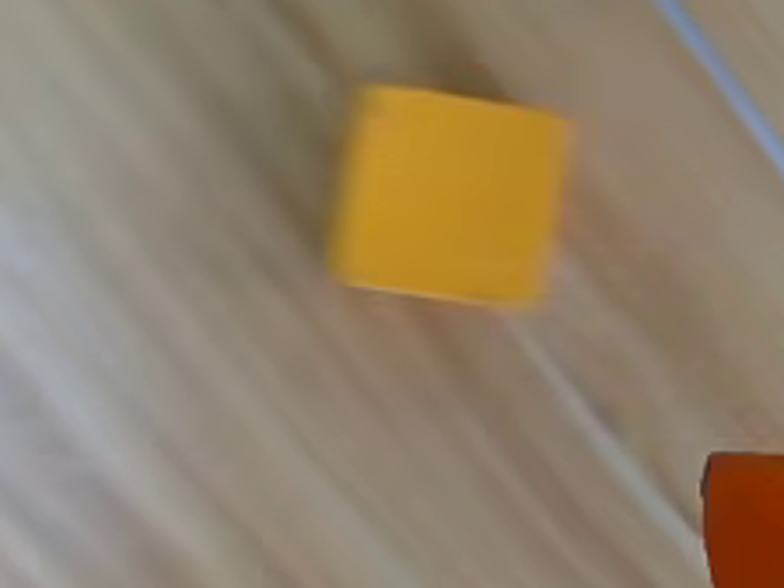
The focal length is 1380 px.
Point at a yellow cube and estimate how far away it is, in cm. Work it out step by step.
Location: (453, 180)
Endpoints: (345, 180), (559, 216)
Size in the image = sqrt((559 - 345)^2 + (216 - 180)^2) = 217 px
Real size: about 4.2 cm
Distance from the camera = focal length * real size / size in the image = 1380 * 4.2 / 217 = 26.7 cm
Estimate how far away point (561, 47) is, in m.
0.294
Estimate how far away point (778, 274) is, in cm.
30.8
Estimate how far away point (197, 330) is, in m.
0.305
